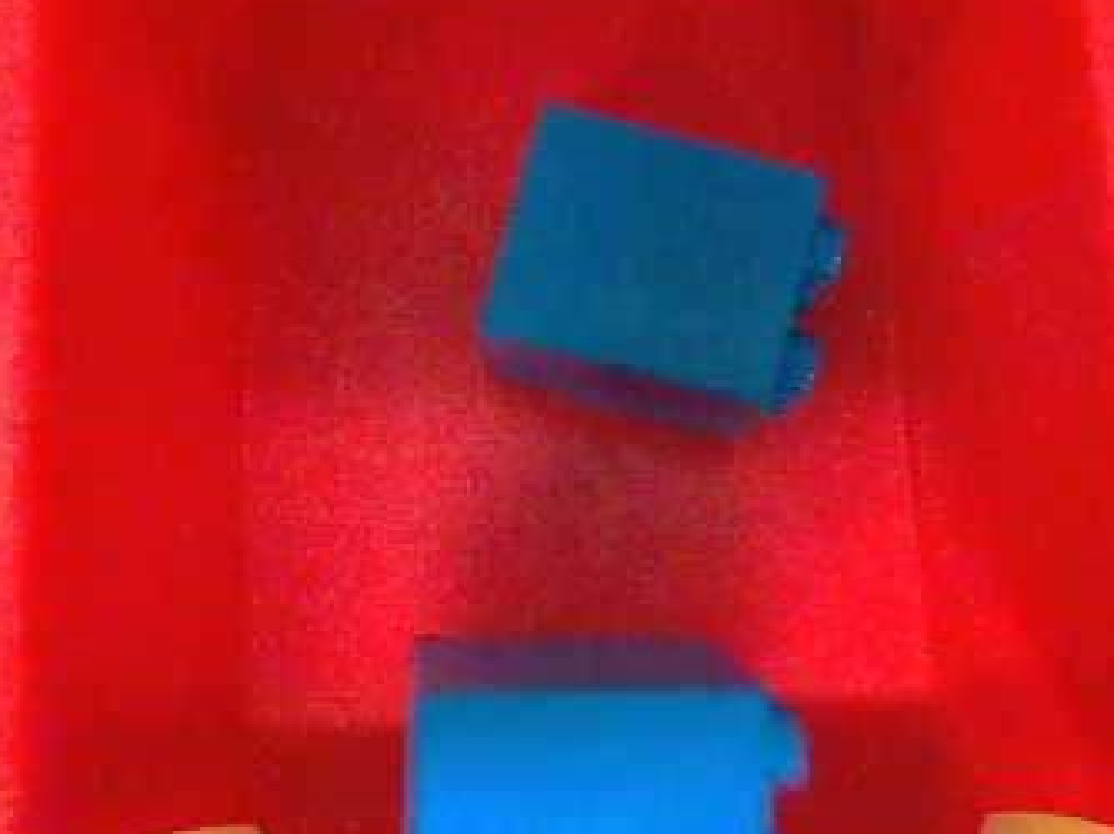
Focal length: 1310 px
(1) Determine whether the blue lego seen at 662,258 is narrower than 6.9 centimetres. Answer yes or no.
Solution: yes
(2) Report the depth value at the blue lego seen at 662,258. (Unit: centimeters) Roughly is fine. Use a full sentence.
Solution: Relative to the camera, the blue lego seen at 662,258 sits at a depth of 17 centimetres.
